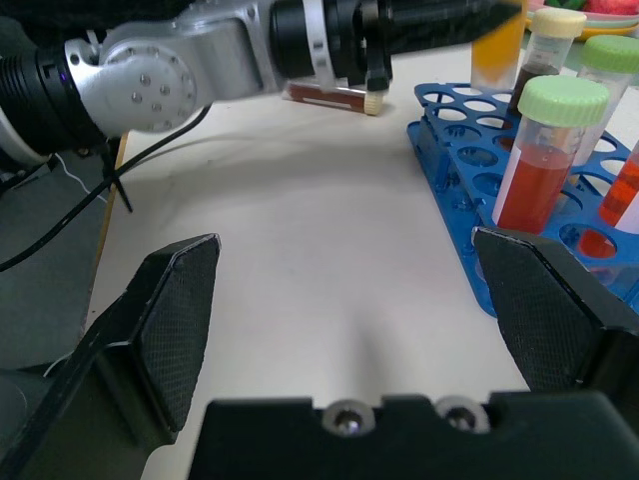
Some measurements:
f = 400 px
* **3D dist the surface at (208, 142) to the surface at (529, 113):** 28.0 cm.
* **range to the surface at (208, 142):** 37.0 cm.
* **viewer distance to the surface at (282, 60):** 23.3 cm.
